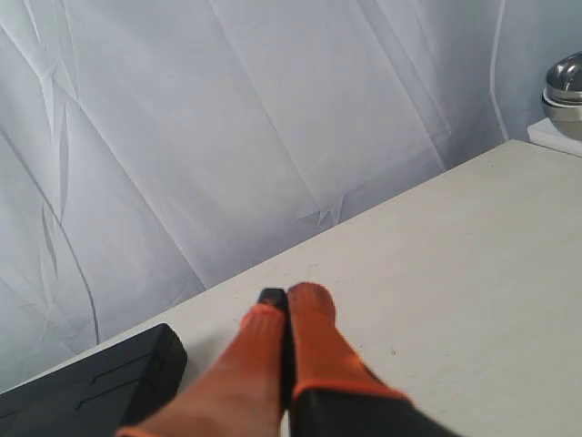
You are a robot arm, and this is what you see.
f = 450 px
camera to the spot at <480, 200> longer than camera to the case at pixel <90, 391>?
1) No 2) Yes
2

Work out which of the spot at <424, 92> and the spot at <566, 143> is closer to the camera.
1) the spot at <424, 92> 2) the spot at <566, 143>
2

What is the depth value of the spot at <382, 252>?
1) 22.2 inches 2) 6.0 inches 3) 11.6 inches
1

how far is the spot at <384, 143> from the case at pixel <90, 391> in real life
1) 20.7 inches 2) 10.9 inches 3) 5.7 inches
1

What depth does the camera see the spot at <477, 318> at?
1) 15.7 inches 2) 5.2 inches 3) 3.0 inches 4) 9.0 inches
1

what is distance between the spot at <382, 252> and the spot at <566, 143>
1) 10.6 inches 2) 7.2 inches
1

